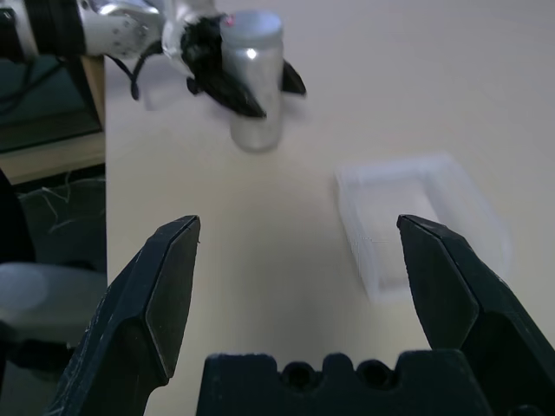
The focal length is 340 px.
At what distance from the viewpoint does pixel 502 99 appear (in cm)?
43.6

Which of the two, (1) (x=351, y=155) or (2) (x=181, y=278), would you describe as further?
(1) (x=351, y=155)

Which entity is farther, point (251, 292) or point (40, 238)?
point (40, 238)

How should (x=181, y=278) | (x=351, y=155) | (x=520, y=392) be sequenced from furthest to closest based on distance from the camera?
(x=351, y=155)
(x=181, y=278)
(x=520, y=392)

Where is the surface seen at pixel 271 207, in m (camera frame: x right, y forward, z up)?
(0.000, 0.327, 0.000)

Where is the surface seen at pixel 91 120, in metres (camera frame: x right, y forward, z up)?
(-0.660, 1.245, 0.320)

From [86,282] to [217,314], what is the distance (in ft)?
1.06

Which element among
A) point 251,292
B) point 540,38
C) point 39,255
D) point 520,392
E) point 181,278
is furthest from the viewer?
point 39,255

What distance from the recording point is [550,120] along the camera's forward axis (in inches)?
15.93

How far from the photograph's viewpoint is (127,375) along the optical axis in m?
0.07

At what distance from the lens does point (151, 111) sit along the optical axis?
43.9cm

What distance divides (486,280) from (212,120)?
1.251 feet

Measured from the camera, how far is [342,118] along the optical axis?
0.42m

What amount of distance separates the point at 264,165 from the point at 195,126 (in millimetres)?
111

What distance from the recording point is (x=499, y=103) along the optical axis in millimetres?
431

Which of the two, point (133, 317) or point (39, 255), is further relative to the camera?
point (39, 255)

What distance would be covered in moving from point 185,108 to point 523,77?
18.39 inches

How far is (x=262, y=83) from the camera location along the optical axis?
1.035 ft

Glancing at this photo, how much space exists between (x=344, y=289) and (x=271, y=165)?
0.513 feet

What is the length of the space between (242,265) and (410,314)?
13.7 centimetres

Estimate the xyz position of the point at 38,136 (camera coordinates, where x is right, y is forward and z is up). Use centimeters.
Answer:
(-81.7, 118.8, 24.8)

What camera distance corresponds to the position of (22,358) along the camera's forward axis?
0.40 m

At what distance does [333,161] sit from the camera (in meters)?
0.37
